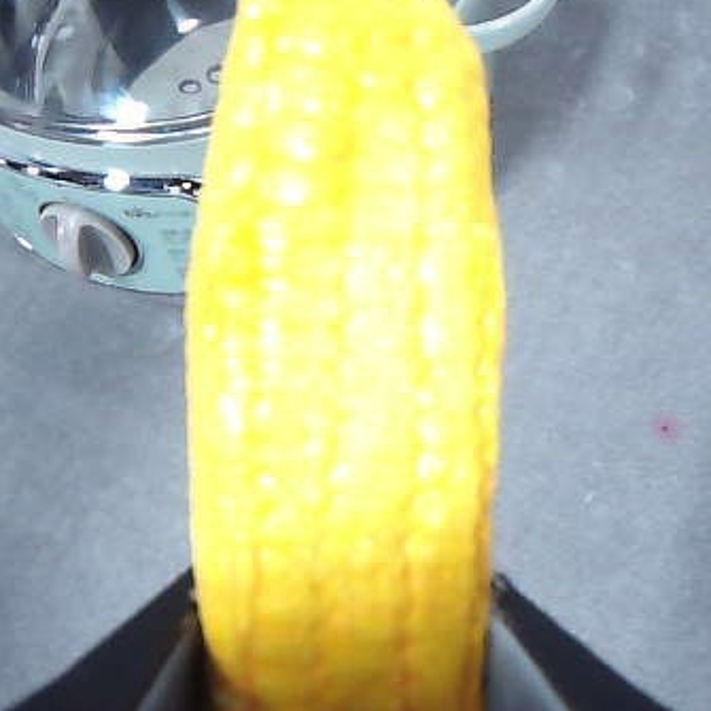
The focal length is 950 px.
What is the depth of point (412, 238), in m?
0.10
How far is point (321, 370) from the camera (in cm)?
9.7
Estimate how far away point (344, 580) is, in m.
0.10
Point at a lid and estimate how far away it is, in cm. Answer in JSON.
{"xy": [71, 18], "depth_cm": 45.7}
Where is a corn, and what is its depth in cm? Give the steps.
Location: (344, 287)
Opposite edges: (189, 418), (497, 420)
Size in the image = √((497 - 189)² + (420 - 418)²) = 308 px
True size ≈ 3.2 cm
Depth = focal length · true size / size in the image = 950 · 3.2 / 308 = 9.9 cm
